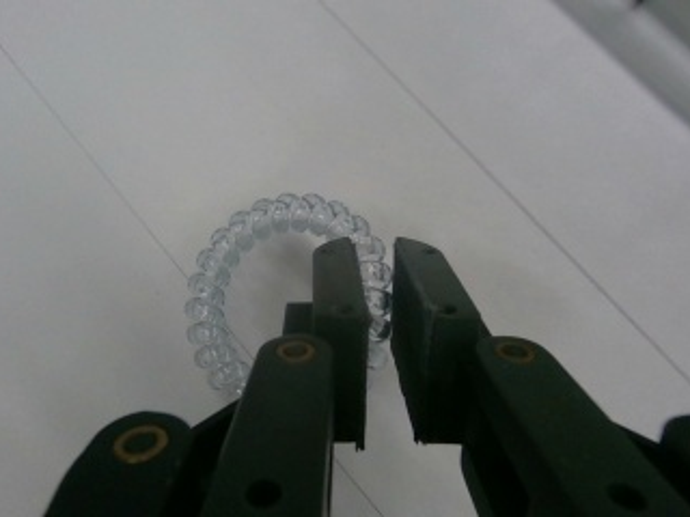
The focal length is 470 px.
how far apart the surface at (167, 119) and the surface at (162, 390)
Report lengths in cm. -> 8.5 centimeters
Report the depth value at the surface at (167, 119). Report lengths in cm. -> 14.9 centimeters
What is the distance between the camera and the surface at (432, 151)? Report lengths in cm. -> 15.0 centimeters
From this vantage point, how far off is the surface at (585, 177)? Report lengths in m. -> 0.150 meters
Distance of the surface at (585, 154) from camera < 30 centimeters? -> Yep
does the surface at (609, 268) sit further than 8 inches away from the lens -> Nope
